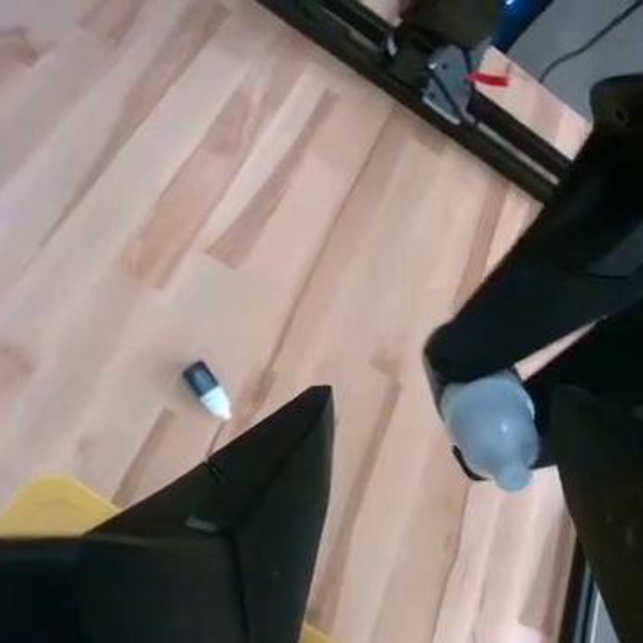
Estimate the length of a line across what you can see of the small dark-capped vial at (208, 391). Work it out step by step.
Physical span ≈ 4.9 cm
Opposite edges: (191, 367), (229, 418)
Span in pixels = √((229 − 191)² + (418 − 367)²) = 64 px
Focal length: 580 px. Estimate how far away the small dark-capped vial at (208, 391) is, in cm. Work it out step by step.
Distance from the camera = focal length × physical span / span in pixels = 580 × 4.9 / 64 = 44.4 cm
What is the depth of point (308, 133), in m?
0.576
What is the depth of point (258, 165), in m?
0.537
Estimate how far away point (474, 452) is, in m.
0.110
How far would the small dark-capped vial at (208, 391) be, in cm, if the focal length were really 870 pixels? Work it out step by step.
Distance from the camera = focal length × physical span / span in pixels = 870 × 4.9 / 64 = 66.6 cm
